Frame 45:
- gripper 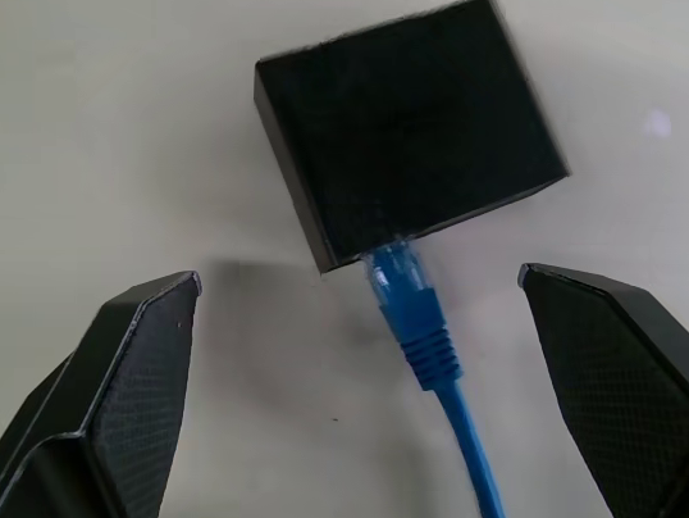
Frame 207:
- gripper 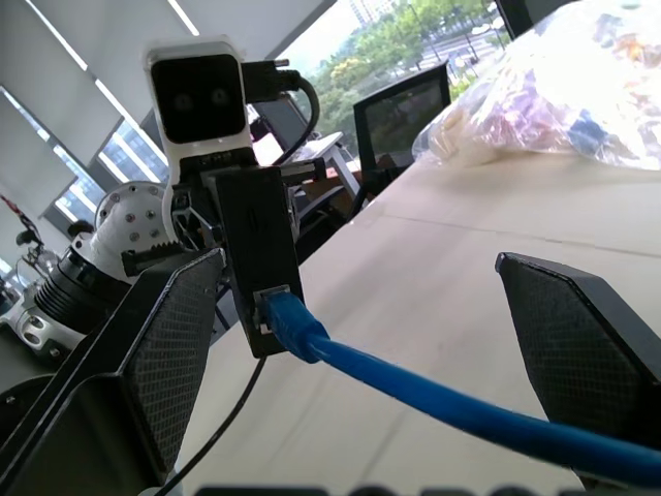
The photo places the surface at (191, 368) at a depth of 7.9 centimetres.
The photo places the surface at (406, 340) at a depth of 35.2 centimetres.
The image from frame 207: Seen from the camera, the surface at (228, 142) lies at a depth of 20.6 centimetres.
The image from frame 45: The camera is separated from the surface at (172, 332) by 8.2 centimetres.
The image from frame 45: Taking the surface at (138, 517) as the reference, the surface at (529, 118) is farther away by 4.2 centimetres.
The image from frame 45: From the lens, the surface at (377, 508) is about 10.7 centimetres away.
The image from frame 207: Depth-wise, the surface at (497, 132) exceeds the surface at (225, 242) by 36.1 centimetres.
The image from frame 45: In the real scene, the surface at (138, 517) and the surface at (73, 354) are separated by 2.4 centimetres, point to point.
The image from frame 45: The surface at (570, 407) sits 8.7 centimetres from the camera.
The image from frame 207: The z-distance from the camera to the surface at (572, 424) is 7.3 centimetres.
